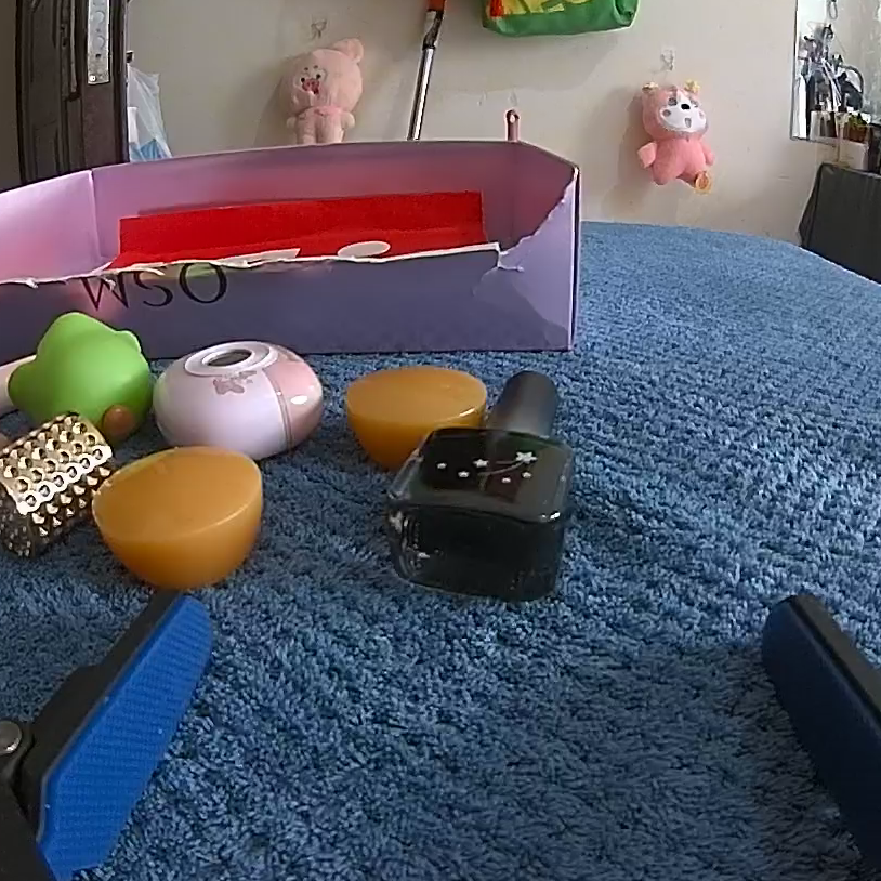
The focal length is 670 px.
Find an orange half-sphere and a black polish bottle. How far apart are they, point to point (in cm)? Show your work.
Orange half-sphere: at (178, 514), depth ≈ 12.1 cm
Black polish bottle: at (486, 505), depth ≈ 12.1 cm
Offset across the image ≈ 6.1 cm
Depth offset = 12.1 − 12.1 = 0.0 cm
Total distance = √(offset across the image² + depth offset²) = √(6.1² + 0.0²) = 6.1 cm
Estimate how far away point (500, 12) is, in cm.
111.8
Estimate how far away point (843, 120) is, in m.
1.338
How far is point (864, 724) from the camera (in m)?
0.070
